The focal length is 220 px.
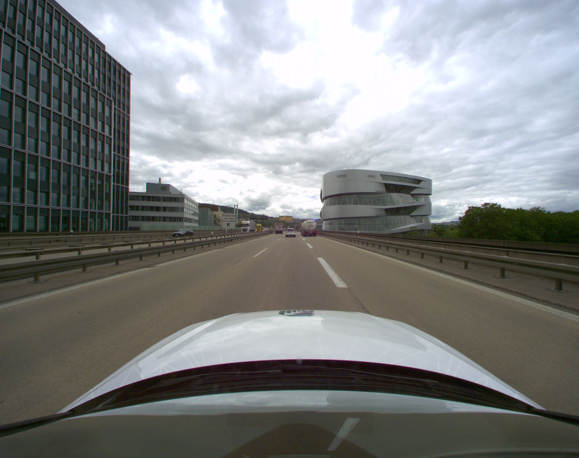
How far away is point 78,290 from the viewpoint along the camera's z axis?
562 centimetres

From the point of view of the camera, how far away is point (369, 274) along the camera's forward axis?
7205 millimetres

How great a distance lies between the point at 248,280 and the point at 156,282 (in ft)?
8.90

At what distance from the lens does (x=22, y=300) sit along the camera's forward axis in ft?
16.0

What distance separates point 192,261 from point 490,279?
11445 mm

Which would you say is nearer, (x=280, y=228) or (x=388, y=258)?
(x=388, y=258)

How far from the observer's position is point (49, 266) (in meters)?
6.05

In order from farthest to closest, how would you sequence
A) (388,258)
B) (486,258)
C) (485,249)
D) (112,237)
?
1. (112,237)
2. (388,258)
3. (485,249)
4. (486,258)

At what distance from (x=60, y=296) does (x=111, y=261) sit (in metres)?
4.68

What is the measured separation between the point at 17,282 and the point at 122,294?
136 inches

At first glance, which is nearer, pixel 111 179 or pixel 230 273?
pixel 230 273

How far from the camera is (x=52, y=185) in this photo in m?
38.3

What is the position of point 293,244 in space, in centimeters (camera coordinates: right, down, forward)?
(0, 163, 2128)

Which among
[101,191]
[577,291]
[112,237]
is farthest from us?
[101,191]

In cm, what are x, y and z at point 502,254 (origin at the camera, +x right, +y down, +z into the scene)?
(705, 89, 733)

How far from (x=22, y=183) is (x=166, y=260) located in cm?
4449

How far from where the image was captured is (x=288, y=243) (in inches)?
904

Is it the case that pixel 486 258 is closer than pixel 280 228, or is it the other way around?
pixel 486 258

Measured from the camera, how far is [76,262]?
6812 millimetres

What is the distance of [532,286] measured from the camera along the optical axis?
5228mm

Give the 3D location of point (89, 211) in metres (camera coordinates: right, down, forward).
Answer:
(-42.00, -3.36, 44.56)

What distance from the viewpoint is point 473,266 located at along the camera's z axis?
25.8 feet

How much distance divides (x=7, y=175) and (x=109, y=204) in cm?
1688
